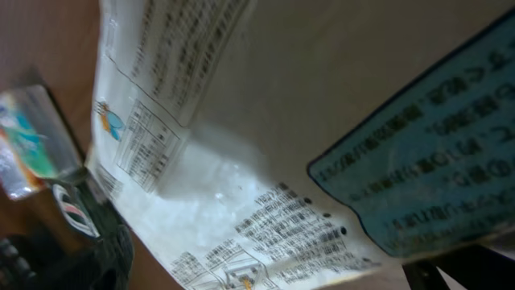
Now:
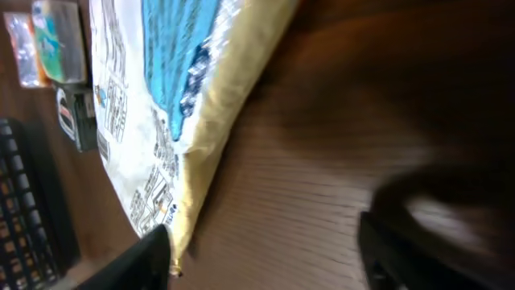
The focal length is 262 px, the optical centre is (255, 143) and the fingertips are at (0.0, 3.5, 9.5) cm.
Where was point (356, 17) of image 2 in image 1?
out of view
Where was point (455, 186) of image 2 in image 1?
out of view
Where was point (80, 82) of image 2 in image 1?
[76, 169]
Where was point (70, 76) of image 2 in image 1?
[63, 167]
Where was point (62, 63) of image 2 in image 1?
[49, 156]
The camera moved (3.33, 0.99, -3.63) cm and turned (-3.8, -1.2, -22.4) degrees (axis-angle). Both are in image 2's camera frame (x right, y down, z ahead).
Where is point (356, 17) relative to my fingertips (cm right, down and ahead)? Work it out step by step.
Same point in image 1: out of view, so can't triangulate
Depth: about 8.7 cm
Right of the camera = (x - centre x) * depth / focal length = (356 - 255) * 8.7 / 262 = 3.4 cm
Down from the camera = (y - centre y) * depth / focal length = (17 - 143) * 8.7 / 262 = -4.2 cm
From the fingertips = (right, down, depth) - fingertips = (3.4, -4.2, 8.7) - (0.0, 3.5, 9.5) = (3.4, -7.7, -0.8) cm
Would the fingertips close on that exact spot? no
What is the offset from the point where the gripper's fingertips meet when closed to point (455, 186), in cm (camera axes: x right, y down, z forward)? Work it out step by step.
Same point in image 1: out of view, so can't triangulate
Depth: about 7.9 cm
Right of the camera = (x - centre x) * depth / focal length = (455 - 255) * 7.9 / 262 = 6.0 cm
Down from the camera = (y - centre y) * depth / focal length = (186 - 143) * 7.9 / 262 = 1.3 cm
From the fingertips = (right, down, depth) - fingertips = (6.0, 1.3, 7.9) - (0.0, 3.5, 9.5) = (6.0, -2.2, -1.6) cm
Would the fingertips close on that exact spot? no
